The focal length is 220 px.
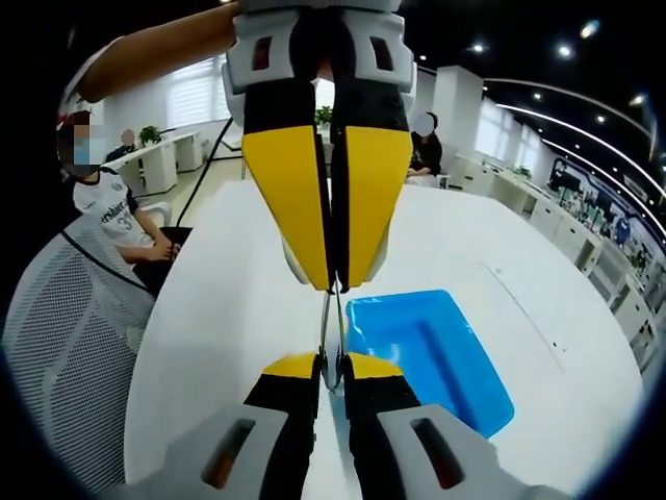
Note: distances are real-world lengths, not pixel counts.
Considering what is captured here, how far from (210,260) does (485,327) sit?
1.374 ft

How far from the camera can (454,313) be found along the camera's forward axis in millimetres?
204

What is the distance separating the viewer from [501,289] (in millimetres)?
318

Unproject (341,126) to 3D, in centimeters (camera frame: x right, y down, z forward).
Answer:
(0.2, -3.6, 5.5)

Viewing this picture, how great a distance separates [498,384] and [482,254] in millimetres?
352

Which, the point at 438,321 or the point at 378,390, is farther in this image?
the point at 438,321

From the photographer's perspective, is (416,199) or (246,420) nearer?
(246,420)

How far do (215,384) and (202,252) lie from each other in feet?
0.742

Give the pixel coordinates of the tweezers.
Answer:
[331, 333]

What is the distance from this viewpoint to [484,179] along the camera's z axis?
7.859 ft

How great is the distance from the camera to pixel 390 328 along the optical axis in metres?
0.235

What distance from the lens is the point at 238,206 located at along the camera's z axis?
459 millimetres

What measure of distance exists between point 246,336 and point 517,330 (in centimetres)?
38.0

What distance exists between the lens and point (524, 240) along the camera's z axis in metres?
0.526

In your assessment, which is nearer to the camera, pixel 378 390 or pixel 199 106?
pixel 378 390

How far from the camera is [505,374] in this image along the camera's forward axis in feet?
0.597

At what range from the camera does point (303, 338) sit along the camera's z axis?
221 millimetres

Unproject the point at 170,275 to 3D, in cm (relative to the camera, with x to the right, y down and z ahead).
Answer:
(-24.8, 3.2, 26.1)
